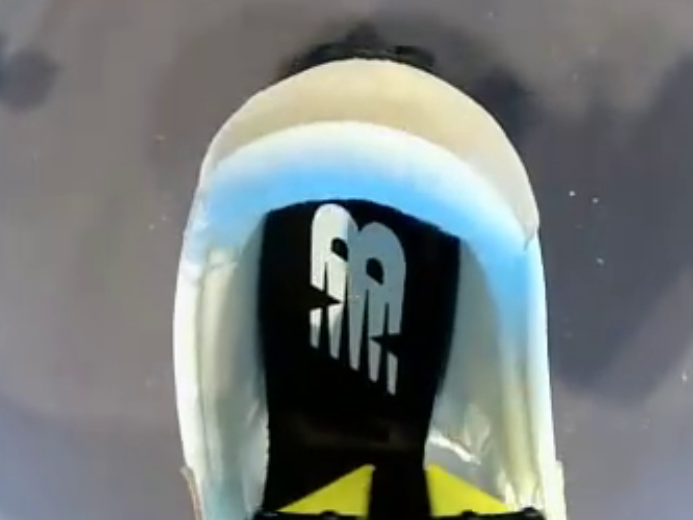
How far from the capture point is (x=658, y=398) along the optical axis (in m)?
0.177

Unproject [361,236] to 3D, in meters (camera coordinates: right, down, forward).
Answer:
(0.004, -0.007, 0.123)

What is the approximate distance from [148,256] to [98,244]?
2.6 cm

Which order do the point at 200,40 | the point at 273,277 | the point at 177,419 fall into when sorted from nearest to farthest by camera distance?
1. the point at 273,277
2. the point at 200,40
3. the point at 177,419

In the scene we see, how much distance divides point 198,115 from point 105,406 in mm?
141

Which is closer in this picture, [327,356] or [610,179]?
[327,356]

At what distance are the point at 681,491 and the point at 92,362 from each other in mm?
348

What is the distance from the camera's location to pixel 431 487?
9.2 centimetres

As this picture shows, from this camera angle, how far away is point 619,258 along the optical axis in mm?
165

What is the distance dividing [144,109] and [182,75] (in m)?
0.020

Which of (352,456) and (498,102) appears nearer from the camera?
(352,456)

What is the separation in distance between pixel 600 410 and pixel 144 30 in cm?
27.1

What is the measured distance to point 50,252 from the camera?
17.0 cm

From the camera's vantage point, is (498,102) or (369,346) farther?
(498,102)

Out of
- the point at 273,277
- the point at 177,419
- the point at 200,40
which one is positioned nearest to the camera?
the point at 273,277

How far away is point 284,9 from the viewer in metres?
0.152

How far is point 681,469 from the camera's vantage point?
0.608ft

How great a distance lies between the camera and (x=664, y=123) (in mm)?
153

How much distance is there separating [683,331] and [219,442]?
0.213 metres

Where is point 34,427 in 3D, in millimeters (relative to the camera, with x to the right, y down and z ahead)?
(-180, 86, 188)

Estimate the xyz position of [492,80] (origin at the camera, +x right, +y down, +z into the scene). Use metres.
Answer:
(0.054, -0.072, 0.154)

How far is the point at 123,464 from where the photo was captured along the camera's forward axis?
189 mm

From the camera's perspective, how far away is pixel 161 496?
191 millimetres
